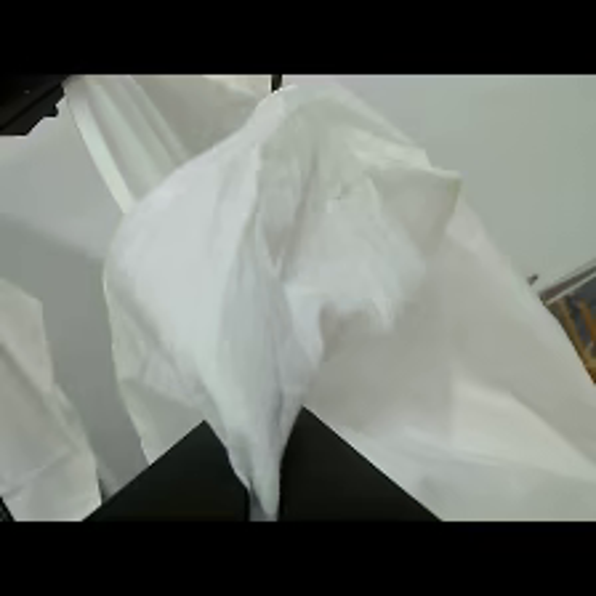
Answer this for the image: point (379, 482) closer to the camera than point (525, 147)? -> Yes
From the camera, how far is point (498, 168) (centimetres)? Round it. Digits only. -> 99
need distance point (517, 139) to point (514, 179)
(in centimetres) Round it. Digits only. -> 6
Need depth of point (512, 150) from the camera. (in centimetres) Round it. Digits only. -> 99
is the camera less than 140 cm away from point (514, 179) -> Yes
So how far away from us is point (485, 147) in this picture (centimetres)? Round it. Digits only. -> 98
